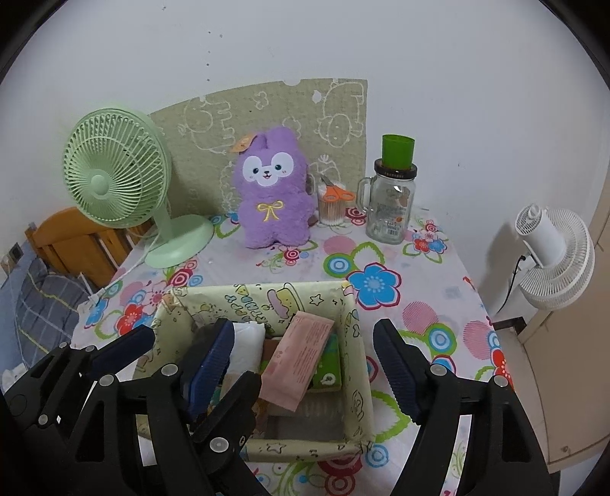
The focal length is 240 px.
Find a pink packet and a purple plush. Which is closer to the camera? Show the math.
Pink packet: pixel (286, 376), depth ≈ 17.7 cm
Purple plush: pixel (276, 207), depth ≈ 38.3 cm
Compare the depths: 17.7 < 38.3
Closer: pink packet
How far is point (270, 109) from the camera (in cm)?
38.1
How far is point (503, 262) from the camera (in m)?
0.596
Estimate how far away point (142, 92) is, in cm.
32.2
